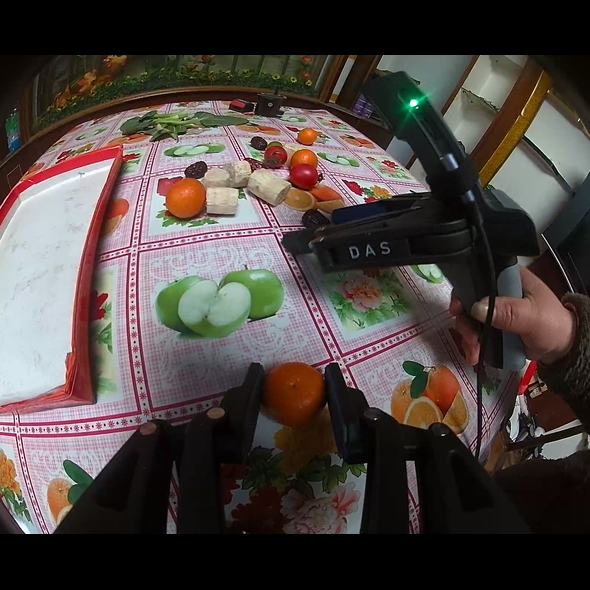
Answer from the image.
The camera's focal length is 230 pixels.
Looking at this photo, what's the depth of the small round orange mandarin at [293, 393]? Depth: 9.9 cm.
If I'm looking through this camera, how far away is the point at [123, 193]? The point at [123, 193] sits about 17.4 cm away.
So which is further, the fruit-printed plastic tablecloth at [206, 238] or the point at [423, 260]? My answer is the fruit-printed plastic tablecloth at [206, 238].
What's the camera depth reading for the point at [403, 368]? That's 15.3 cm.
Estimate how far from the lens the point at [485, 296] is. 10.8 cm from the camera.
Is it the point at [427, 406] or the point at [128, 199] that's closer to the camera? The point at [427, 406] is nearer.
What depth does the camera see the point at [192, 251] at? 15.9 cm, roughly.
